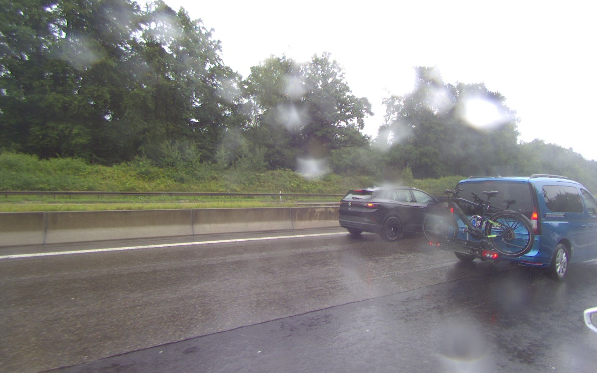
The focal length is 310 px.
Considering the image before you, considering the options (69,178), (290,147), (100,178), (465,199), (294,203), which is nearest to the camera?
(465,199)

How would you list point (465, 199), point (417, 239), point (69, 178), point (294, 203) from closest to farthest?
point (465, 199) < point (417, 239) < point (294, 203) < point (69, 178)

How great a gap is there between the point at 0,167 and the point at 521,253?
3731 cm

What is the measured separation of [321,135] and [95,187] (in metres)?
35.3

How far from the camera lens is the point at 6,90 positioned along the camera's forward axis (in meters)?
31.6

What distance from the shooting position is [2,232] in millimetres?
7243

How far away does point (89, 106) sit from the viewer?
1380 inches

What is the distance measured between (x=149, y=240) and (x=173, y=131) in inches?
1447

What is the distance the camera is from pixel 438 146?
72896 millimetres

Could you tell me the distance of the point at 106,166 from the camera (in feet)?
106

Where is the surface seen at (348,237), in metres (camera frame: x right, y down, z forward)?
(1.43, 1.39, 8.69)

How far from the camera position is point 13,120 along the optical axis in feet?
107

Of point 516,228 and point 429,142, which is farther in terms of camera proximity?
point 429,142

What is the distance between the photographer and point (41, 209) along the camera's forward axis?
7.75m

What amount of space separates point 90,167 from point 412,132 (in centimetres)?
5908

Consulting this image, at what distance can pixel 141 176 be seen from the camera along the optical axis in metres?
32.9

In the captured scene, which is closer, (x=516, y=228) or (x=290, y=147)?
(x=516, y=228)

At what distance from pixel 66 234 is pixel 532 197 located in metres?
10.0

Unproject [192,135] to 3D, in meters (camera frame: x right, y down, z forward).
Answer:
(-15.25, -7.09, 44.70)

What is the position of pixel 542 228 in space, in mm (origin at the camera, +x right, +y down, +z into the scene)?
(3914, 653, 4914)

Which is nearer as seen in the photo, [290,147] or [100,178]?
[100,178]

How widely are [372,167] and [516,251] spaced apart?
5728 cm

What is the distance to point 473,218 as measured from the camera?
5164 millimetres
